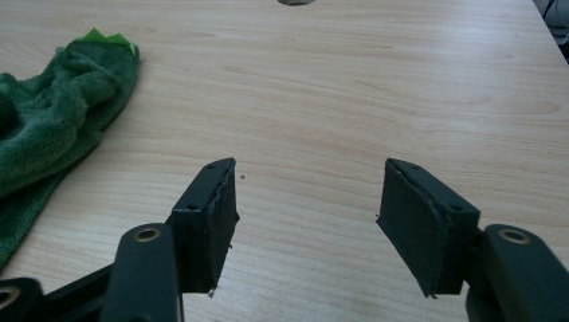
Depth reading at the towel at (54, 114)? Use centimetres. Number only.
Answer: 17.2
What's the as-the-crow-flies distance from the towel at (54, 114) to the spot at pixel (521, 158)? Use centimetres. Number only.
Answer: 28.3
Compute the depth of the spot at pixel (313, 55) in camera coordinates. Use centimetres. Number only.
Answer: 26.8
What is the distance between the camera and the spot at pixel (368, 176)? Use centimetres. Number only.
Answer: 17.7
Camera distance of the spot at pixel (485, 297)? Use centimetres. Number only.
Answer: 6.2
Compute the norm of the vector from the spot at pixel (313, 55) to the spot at pixel (121, 136). Use centimetres. Number only.
Answer: 17.5
